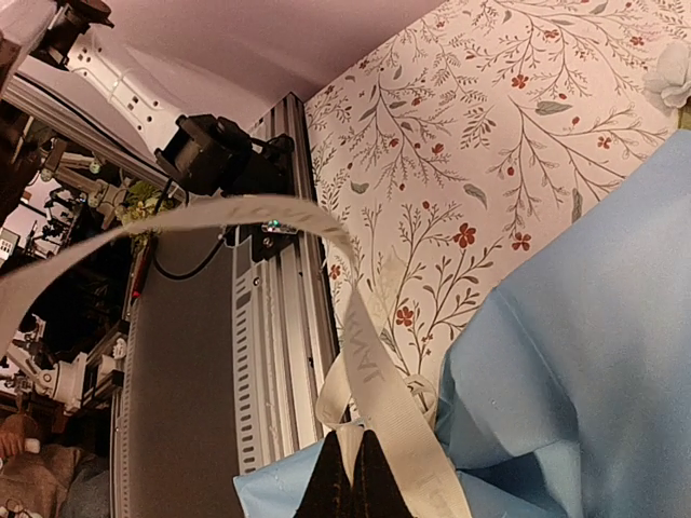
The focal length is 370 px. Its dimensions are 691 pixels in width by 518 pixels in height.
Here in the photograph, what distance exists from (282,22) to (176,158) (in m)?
0.297

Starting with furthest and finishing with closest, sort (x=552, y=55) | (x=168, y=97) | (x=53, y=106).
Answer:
1. (x=53, y=106)
2. (x=168, y=97)
3. (x=552, y=55)

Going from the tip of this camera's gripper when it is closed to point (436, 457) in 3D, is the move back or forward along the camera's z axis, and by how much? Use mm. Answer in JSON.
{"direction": "forward", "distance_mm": 47}

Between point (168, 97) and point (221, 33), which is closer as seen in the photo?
point (168, 97)

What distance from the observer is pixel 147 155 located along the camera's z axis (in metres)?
0.625

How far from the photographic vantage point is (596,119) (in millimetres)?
229

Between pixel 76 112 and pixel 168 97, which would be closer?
pixel 168 97

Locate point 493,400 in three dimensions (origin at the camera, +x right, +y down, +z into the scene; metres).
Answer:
(0.068, 0.067, 0.154)

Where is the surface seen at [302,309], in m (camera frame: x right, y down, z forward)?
(-0.043, 0.051, 0.352)

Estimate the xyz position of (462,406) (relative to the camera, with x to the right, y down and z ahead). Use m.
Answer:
(0.055, 0.072, 0.161)

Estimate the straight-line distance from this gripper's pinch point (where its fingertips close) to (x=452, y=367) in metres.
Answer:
0.096

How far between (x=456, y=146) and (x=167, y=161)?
0.947 ft

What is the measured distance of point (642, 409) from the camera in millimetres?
100

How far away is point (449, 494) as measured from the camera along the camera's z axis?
129 mm

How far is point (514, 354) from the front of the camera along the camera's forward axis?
157 mm

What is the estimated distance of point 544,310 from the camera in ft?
0.497

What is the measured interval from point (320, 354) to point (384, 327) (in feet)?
0.226

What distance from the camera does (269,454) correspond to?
0.988 ft

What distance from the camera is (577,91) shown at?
9.73 inches

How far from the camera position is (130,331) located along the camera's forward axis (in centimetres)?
64.5

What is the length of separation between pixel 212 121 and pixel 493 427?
0.365m

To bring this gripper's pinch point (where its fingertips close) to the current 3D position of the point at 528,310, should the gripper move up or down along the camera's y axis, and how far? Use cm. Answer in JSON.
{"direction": "up", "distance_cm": 2.7}

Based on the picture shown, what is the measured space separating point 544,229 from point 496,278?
50 mm

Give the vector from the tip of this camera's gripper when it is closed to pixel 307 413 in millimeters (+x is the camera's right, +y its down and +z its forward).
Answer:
(-36, 83, 203)

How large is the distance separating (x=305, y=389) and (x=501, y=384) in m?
0.198

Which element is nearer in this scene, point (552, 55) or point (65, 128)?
point (552, 55)

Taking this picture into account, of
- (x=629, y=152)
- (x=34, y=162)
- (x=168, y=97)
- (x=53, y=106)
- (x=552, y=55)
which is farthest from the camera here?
(x=34, y=162)
